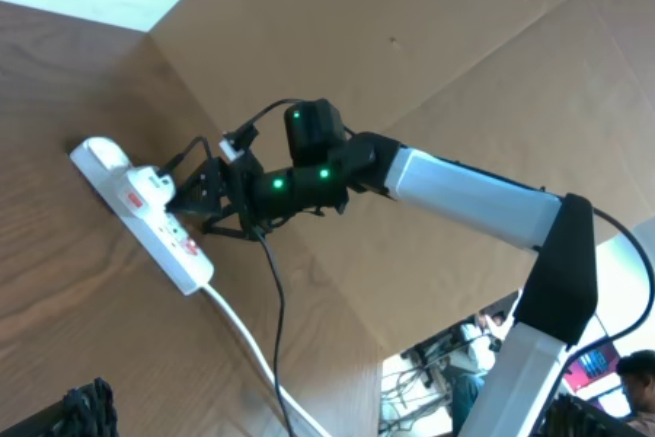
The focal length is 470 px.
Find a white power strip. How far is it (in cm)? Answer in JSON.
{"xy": [99, 158], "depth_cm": 51.9}
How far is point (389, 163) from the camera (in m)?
0.528
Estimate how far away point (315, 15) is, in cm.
84.4
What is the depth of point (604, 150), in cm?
83.3
